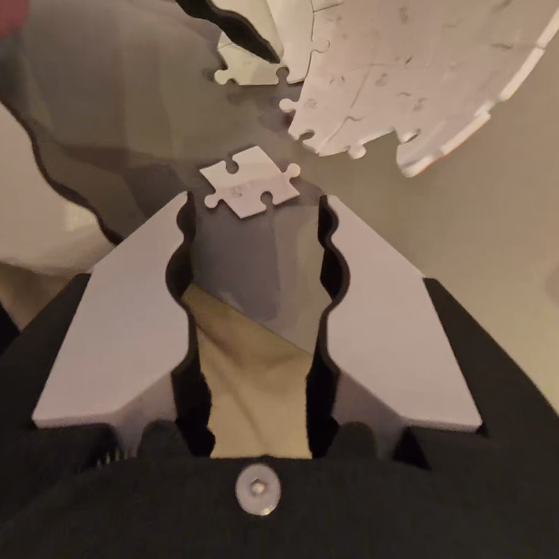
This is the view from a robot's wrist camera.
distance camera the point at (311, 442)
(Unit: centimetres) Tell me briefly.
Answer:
The camera depth at the point at (311, 442) is 18.6 centimetres.
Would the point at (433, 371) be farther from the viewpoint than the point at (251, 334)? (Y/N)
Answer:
N
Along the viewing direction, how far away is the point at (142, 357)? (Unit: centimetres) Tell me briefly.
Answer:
The point at (142, 357) is at a depth of 7.3 centimetres.
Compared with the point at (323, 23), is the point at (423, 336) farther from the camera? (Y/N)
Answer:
N
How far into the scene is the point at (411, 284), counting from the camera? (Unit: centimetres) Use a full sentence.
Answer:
The distance from the camera to the point at (411, 284) comes out to 9.4 centimetres.
